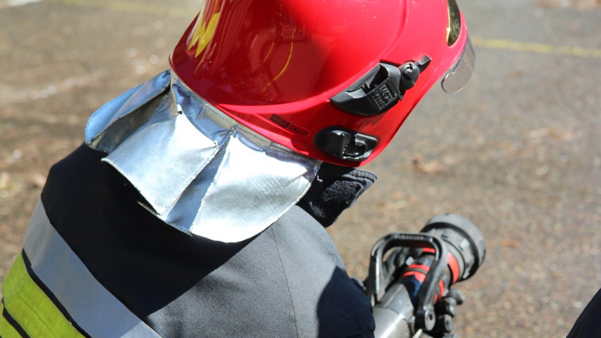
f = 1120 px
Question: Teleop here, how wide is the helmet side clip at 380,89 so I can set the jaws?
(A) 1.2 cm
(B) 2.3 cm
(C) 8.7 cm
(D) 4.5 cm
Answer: (D)

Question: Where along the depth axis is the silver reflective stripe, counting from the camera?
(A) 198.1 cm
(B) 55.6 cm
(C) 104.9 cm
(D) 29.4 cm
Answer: (C)

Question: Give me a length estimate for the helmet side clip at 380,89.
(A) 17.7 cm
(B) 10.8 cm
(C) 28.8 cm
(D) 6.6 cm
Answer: (B)

